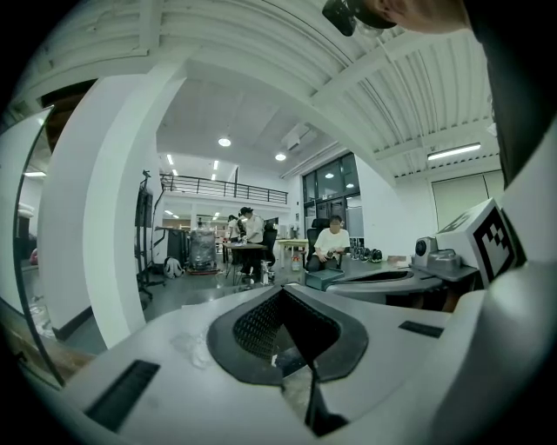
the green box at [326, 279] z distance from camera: 753 millimetres
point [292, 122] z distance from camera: 4648 millimetres
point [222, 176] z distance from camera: 7688 millimetres
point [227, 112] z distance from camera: 3856 millimetres
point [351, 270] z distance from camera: 2907 millimetres
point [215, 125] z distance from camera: 4370 millimetres
